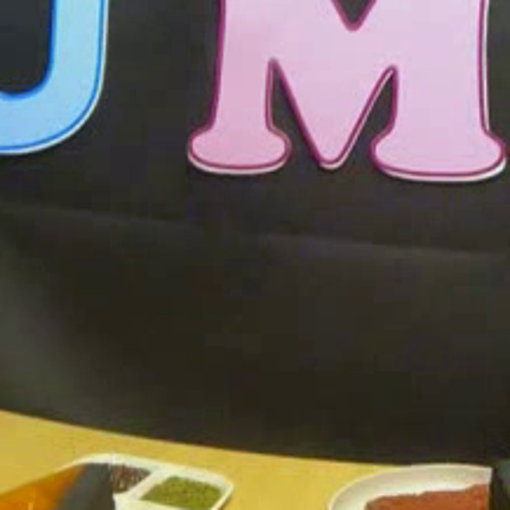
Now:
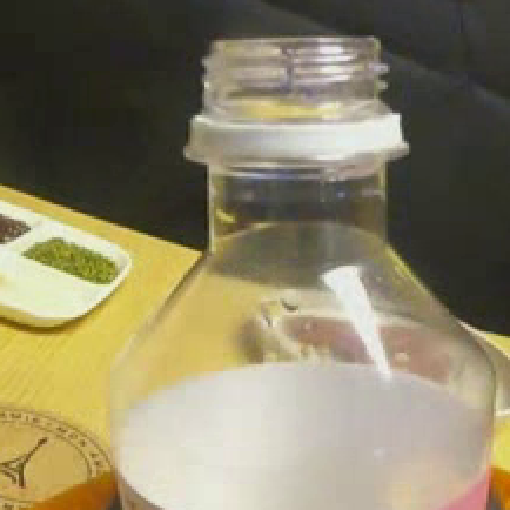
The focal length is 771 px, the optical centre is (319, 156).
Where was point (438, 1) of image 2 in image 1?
[462, 192]
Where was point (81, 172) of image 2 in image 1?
[195, 411]
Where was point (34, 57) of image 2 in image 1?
[142, 321]
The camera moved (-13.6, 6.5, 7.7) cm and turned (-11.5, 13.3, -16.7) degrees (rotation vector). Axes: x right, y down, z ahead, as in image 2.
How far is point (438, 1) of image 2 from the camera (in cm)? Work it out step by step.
In image 1: (462, 192)
Lens distortion: too large to triangulate
Depth by eye ~ 70.6 cm
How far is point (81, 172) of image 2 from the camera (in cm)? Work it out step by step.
In image 1: (195, 411)
Lens distortion: too large to triangulate
Depth by eye ~ 70.7 cm
